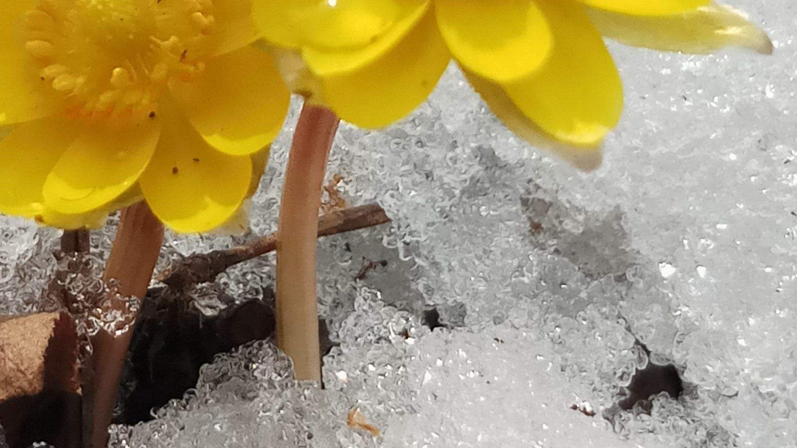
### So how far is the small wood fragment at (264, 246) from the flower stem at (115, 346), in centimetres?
1.7 cm

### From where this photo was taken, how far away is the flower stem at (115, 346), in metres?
0.102 m

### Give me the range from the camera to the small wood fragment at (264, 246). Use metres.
0.115 m

